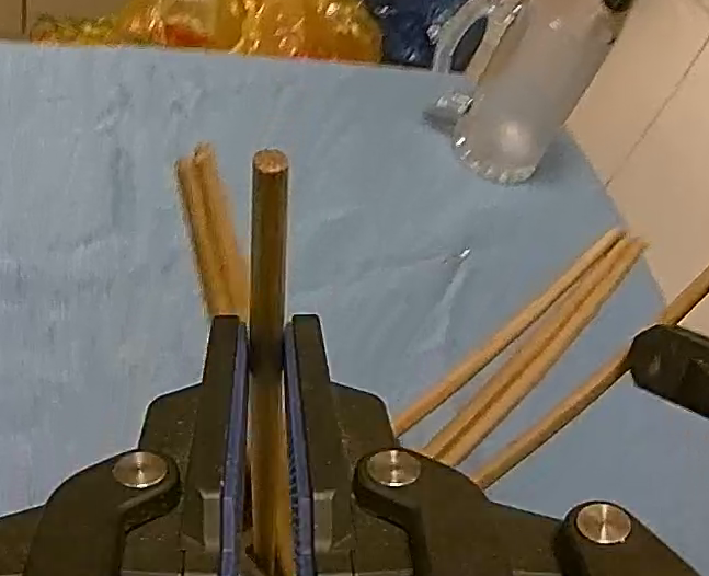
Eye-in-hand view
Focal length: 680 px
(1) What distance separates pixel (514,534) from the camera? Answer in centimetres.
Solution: Close to 8.0 centimetres.
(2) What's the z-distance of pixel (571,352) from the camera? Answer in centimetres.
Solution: Roughly 46.7 centimetres.
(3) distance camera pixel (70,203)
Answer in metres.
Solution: It's roughly 0.395 metres from the lens.
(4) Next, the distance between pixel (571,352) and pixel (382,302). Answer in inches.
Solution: Close to 5.7 inches.
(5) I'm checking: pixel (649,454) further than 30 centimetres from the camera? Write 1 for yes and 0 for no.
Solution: 1
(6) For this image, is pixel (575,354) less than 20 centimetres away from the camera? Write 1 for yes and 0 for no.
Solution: 0
